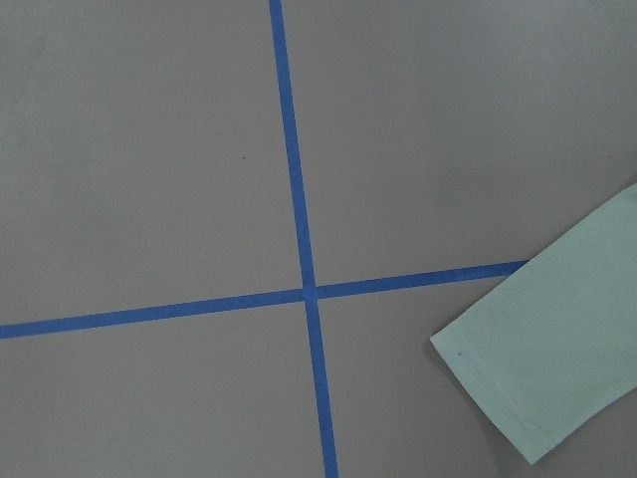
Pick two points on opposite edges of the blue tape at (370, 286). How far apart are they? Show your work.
True size ≈ 16.1 cm
Opposite edges: (318, 292), (519, 267)
Size in pixels = sqrt((519 - 318)^2 + (292 - 267)^2) = 203 px
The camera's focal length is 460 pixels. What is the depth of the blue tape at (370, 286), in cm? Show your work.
Depth = focal length * true size / size in pixels = 460 * 16.1 / 203 = 36.5 cm
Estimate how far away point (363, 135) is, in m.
0.373
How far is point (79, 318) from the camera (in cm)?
35.6
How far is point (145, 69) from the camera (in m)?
0.373
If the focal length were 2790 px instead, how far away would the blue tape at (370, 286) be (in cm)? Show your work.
Depth = focal length * true size / size in pixels = 2790 * 16.1 / 203 = 221.3 cm
